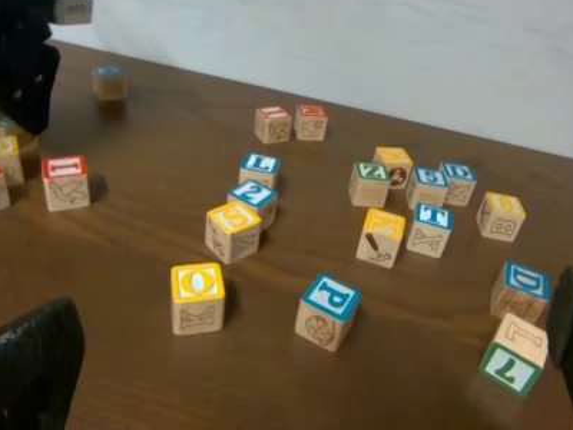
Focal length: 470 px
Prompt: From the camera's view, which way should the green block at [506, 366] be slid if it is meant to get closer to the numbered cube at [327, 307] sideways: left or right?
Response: left

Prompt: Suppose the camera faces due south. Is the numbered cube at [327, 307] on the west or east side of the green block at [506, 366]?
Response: east

